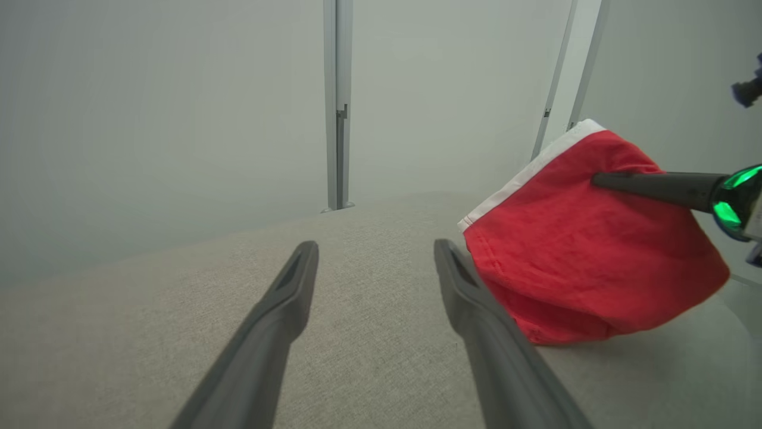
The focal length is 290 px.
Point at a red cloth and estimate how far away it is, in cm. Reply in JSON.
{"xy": [599, 261], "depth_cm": 21.4}
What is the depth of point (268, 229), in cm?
38.7
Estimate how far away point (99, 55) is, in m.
0.43
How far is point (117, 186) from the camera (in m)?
0.51
